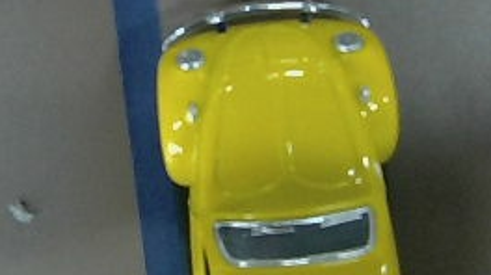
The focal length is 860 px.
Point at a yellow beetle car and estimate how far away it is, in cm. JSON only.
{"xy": [278, 88], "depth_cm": 16.5}
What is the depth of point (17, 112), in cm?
19.5
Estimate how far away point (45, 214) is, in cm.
19.9
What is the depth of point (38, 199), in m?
0.198
